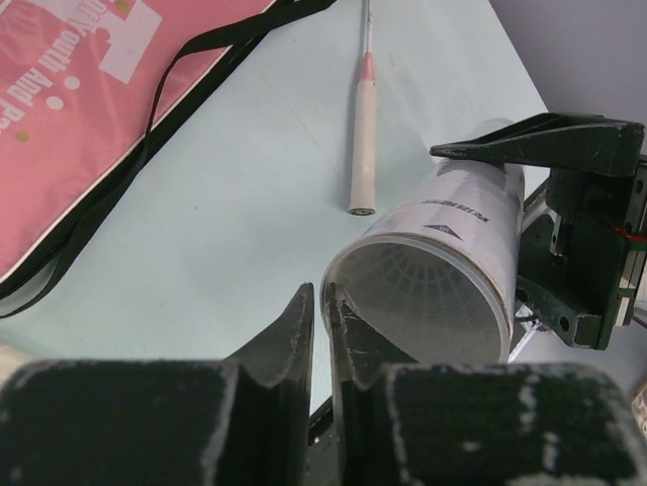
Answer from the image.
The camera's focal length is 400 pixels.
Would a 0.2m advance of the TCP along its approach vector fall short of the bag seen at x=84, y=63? yes
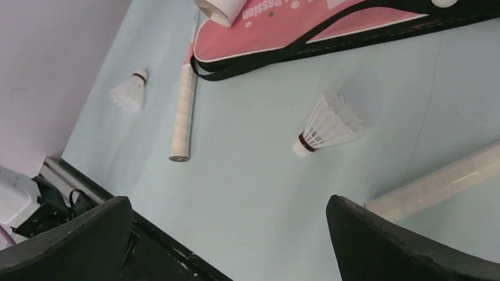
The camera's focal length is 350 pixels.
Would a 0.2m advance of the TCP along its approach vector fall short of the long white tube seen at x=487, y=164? no
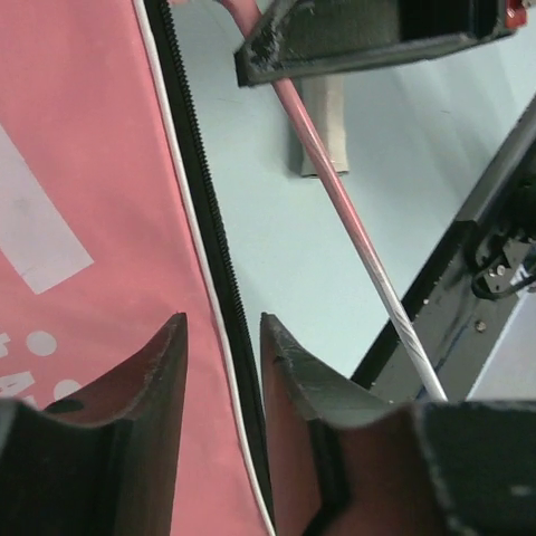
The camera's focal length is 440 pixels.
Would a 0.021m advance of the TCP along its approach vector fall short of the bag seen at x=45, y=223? yes
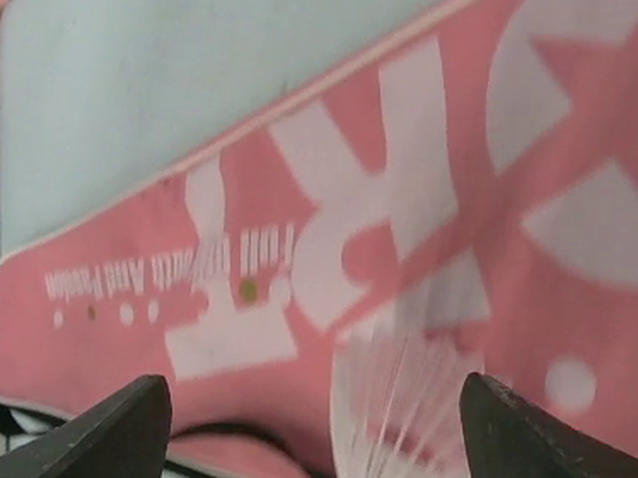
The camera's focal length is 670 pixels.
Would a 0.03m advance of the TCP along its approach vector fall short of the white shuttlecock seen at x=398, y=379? yes
